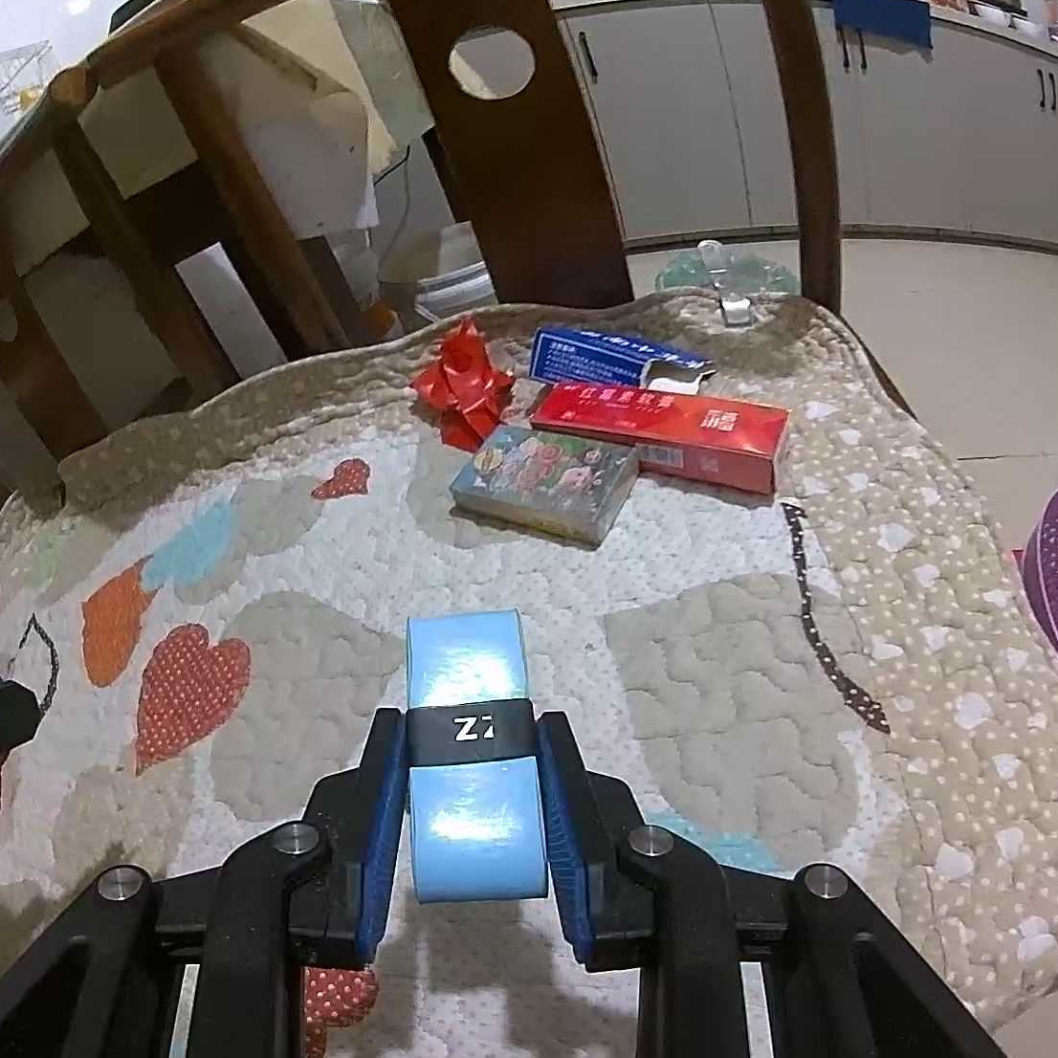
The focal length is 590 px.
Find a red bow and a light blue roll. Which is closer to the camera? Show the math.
Red bow: at (462, 384), depth ≈ 37.1 cm
Light blue roll: at (472, 747), depth ≈ 10.7 cm
Comparison: 10.7 < 37.1
Answer: light blue roll
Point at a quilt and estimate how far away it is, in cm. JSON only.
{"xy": [668, 584], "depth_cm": 24.8}
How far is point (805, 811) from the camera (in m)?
0.166
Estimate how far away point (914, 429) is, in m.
0.239
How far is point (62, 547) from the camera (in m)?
0.491
